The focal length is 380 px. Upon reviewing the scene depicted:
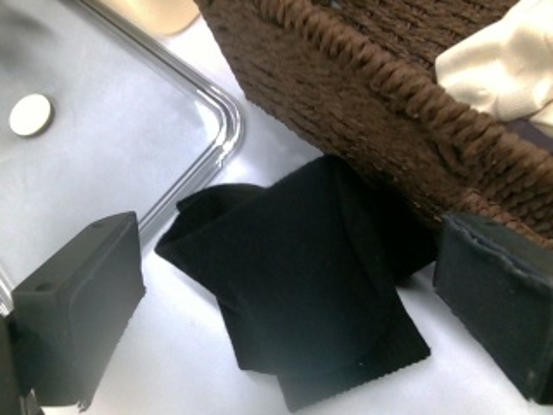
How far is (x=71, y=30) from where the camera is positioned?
299 millimetres

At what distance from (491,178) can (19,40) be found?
14.56 inches

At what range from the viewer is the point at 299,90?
18.2cm

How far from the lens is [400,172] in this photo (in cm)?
17.0

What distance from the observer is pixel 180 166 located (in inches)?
9.51

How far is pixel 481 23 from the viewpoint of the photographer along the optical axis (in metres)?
0.23

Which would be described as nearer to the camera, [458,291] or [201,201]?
[458,291]

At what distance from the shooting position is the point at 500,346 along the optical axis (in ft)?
0.25

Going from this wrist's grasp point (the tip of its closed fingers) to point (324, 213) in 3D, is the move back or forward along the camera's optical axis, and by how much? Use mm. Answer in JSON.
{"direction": "forward", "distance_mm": 61}

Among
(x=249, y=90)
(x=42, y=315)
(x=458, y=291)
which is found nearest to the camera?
(x=42, y=315)

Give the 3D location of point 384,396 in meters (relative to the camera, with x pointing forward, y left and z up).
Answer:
(0.184, -0.052, -0.091)

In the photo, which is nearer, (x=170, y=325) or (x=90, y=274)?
(x=90, y=274)

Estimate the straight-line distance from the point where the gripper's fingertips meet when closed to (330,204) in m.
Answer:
0.06

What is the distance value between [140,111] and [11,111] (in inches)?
4.62

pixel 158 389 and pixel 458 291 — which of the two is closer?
pixel 458 291

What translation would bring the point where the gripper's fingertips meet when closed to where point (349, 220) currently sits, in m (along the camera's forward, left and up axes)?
(0.058, -0.030, 0.001)

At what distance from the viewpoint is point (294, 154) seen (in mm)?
230

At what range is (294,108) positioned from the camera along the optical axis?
206mm

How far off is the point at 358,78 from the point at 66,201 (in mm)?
218

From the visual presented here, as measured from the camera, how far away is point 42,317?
0.196 ft

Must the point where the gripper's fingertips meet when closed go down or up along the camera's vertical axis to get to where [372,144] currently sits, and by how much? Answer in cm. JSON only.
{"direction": "up", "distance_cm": 3.4}

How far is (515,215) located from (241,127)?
165mm

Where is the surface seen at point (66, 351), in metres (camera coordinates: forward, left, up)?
(0.061, 0.035, -0.024)

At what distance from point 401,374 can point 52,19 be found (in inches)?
14.54

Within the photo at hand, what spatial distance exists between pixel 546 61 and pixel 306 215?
0.433 ft

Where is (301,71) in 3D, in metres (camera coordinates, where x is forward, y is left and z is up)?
(0.156, -0.010, 0.056)

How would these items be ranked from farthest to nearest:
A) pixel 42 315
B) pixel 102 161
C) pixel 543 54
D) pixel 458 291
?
pixel 102 161 → pixel 543 54 → pixel 458 291 → pixel 42 315
